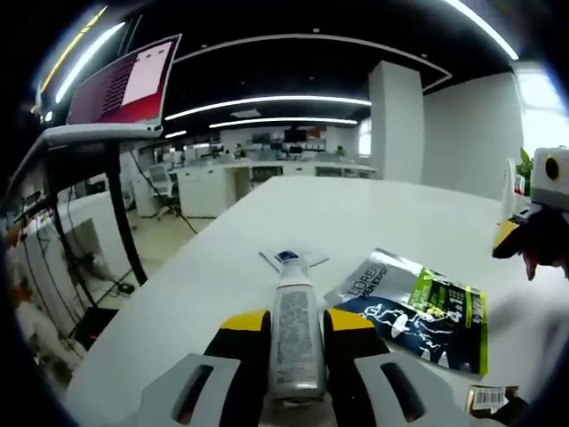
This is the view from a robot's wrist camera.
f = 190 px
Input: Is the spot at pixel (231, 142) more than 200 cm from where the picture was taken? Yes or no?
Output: yes
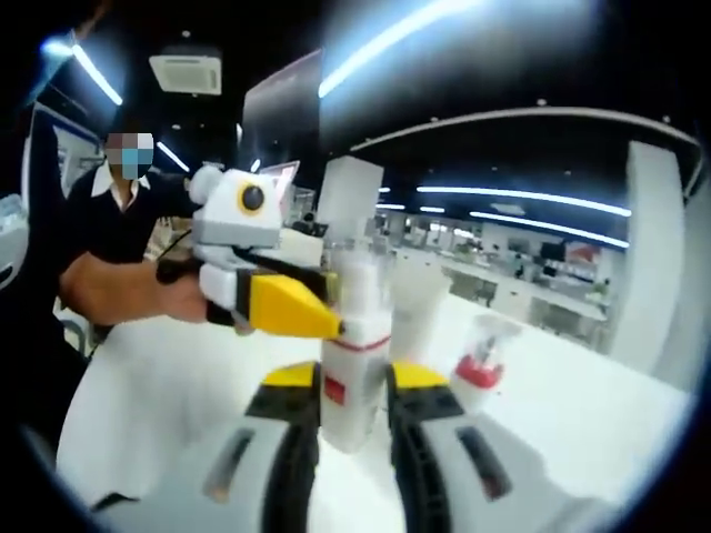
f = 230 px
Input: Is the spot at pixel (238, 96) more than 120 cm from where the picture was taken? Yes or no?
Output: yes
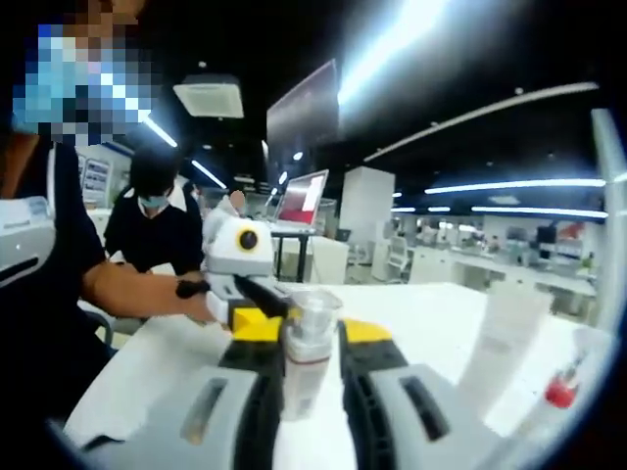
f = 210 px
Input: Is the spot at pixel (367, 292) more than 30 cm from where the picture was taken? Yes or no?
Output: yes
